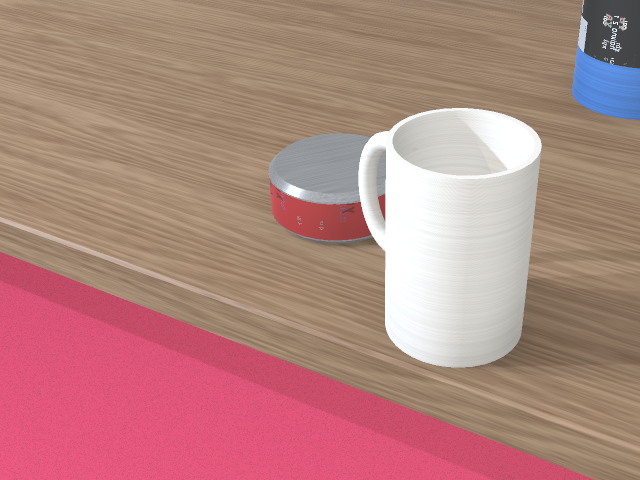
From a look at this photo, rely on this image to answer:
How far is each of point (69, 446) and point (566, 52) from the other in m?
1.138

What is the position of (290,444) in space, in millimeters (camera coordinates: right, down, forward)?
(-50, 345, 1575)

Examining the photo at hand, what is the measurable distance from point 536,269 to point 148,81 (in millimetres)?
389

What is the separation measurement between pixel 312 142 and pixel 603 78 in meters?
0.235

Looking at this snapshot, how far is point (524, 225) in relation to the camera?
432mm

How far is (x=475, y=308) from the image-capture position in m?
0.444

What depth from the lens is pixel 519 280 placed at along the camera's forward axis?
0.450m

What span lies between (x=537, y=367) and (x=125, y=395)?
1.330 meters

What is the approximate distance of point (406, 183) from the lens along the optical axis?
421 mm

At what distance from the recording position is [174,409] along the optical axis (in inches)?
65.17

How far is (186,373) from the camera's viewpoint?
1.735 meters

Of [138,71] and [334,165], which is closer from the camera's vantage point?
[334,165]

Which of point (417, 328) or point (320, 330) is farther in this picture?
point (320, 330)

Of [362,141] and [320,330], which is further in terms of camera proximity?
[362,141]

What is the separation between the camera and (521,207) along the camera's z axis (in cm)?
42.4

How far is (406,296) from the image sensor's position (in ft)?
1.492

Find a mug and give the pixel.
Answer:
[454,231]

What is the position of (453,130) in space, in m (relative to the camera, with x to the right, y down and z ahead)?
(0.067, -0.055, 0.468)
